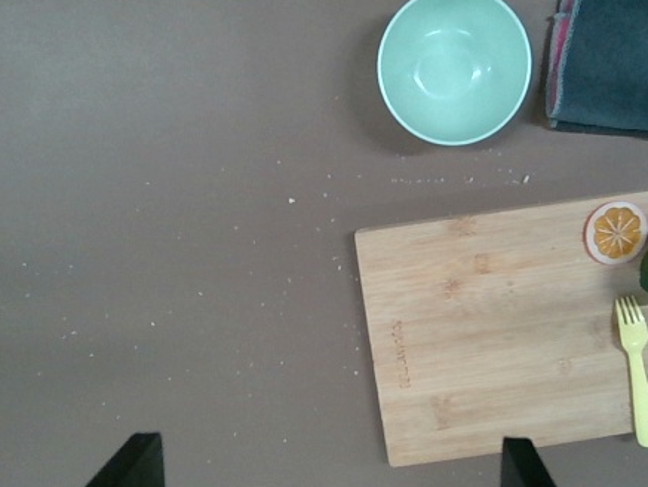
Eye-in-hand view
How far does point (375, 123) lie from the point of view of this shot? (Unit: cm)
50.0
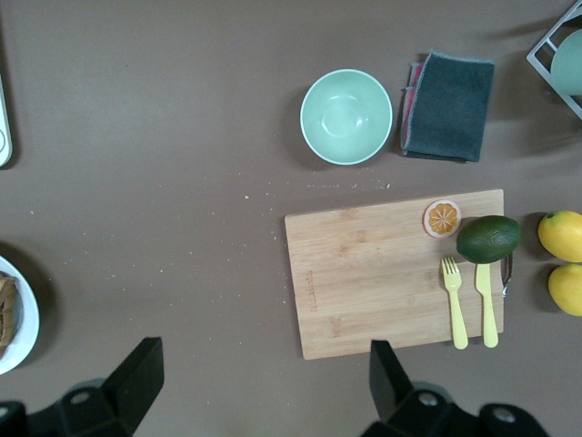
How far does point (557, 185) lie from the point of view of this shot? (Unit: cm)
53.1
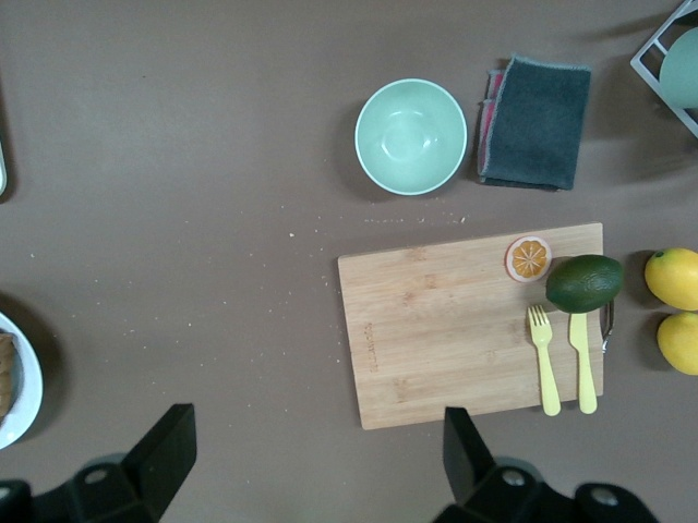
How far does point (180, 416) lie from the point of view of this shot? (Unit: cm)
13.7
